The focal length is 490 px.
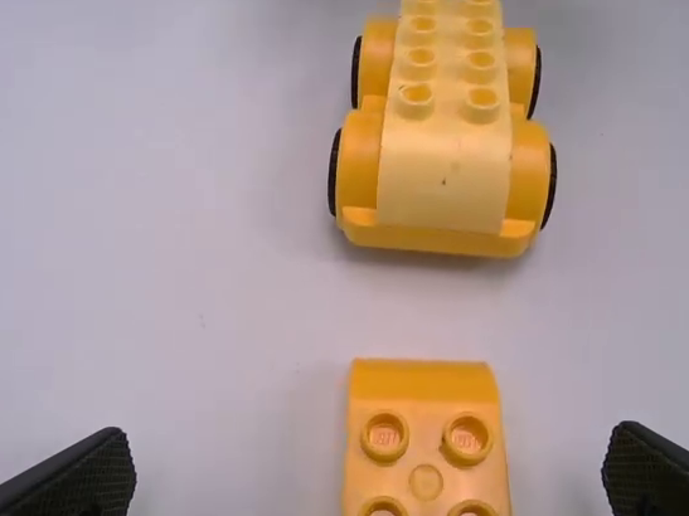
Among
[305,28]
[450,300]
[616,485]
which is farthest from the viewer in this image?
[305,28]

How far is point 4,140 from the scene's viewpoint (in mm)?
189

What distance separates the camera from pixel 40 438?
123 millimetres

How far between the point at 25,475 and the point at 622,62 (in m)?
0.233

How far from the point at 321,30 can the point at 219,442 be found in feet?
0.586

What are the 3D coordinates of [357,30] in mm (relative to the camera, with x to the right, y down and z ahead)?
(6, -100, 220)

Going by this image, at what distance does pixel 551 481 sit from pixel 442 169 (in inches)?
3.04

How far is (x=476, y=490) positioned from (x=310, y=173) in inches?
4.52

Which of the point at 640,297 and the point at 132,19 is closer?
the point at 640,297

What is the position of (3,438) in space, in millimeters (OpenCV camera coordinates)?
(-85, 45, 123)

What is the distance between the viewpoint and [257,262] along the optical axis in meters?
0.150

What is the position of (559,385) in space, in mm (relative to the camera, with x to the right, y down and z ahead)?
(55, 33, 122)

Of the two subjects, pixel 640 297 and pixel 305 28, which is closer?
pixel 640 297

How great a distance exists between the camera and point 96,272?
5.96 inches

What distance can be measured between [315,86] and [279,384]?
0.405 ft

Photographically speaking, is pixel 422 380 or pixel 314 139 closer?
pixel 422 380

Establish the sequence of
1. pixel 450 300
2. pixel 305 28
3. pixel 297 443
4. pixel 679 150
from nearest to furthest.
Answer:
pixel 297 443 → pixel 450 300 → pixel 679 150 → pixel 305 28

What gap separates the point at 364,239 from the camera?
0.136 metres

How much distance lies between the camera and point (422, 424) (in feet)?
0.315

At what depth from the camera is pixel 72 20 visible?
0.235 m

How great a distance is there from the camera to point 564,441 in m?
0.114

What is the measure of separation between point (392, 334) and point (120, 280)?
0.083 m

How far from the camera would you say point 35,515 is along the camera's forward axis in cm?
6.9
